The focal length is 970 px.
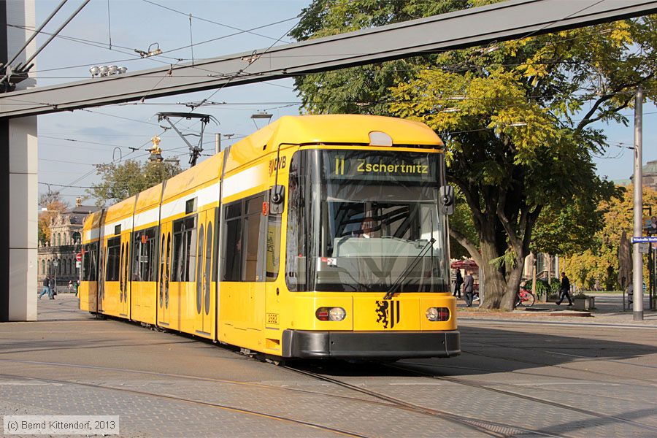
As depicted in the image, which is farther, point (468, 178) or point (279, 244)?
point (468, 178)

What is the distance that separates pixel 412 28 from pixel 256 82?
4.43m

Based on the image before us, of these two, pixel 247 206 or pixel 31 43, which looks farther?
pixel 31 43

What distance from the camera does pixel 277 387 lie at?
1088 centimetres

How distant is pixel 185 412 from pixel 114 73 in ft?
65.6

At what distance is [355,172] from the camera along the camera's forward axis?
465 inches

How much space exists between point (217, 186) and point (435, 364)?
15.4ft

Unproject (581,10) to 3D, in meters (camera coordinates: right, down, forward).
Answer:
(4.97, -4.10, 19.06)

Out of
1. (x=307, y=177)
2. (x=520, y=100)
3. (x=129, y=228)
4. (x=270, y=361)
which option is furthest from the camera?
(x=520, y=100)

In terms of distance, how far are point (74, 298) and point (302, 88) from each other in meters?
40.1

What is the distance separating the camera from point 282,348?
1201 cm

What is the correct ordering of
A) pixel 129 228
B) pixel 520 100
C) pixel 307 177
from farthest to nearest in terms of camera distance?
pixel 520 100
pixel 129 228
pixel 307 177

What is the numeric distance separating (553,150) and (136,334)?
15210 mm

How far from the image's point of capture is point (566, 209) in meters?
47.3

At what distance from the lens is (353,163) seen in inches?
467

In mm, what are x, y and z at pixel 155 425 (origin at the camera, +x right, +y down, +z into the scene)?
(-1437, 1715, 8039)

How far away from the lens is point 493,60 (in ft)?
102

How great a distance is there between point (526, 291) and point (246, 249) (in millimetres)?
29879

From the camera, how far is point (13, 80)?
87.8ft

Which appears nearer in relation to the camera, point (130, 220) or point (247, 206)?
point (247, 206)

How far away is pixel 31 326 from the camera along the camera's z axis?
24.7 meters

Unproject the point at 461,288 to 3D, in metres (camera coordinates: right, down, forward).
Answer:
(9.78, 5.12, 71.19)

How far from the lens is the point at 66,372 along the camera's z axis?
12.5m
